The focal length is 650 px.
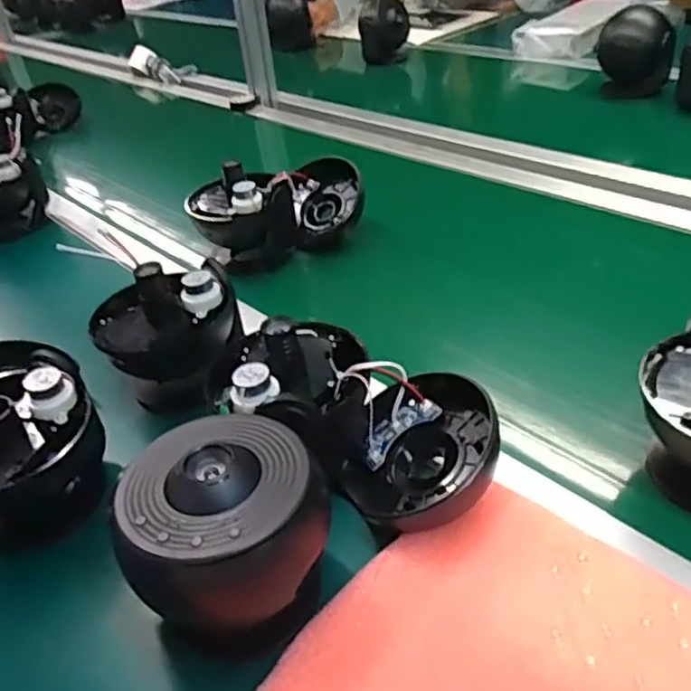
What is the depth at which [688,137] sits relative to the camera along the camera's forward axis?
3.244 feet

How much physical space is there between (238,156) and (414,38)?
0.503m

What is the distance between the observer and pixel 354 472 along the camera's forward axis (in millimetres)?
455

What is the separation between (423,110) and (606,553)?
1.856m

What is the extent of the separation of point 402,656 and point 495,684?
1.97 inches

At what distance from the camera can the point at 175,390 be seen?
578mm

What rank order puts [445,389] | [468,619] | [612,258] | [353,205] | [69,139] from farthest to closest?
1. [69,139]
2. [353,205]
3. [612,258]
4. [445,389]
5. [468,619]

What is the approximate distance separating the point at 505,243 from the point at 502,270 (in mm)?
40

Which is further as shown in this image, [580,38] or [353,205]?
[580,38]

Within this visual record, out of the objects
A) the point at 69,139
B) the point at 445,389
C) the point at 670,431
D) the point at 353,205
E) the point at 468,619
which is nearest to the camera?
the point at 468,619

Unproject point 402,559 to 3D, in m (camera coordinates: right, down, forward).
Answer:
(0.035, 0.132, 0.399)

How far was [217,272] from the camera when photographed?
542 mm

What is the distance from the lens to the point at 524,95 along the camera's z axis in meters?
1.923

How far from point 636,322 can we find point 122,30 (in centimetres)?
204.5

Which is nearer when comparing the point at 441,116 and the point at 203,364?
the point at 203,364

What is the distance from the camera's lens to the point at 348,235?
29.64 inches

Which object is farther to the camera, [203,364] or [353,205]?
[353,205]

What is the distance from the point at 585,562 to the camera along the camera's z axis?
383mm

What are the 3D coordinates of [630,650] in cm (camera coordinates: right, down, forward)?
(15.0, 16.0, 34.0)

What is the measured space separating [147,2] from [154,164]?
4.768 feet

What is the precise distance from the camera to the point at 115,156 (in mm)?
1239

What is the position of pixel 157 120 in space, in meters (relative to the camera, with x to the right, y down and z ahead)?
(-0.357, -0.427, 1.228)

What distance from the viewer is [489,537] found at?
1.326ft
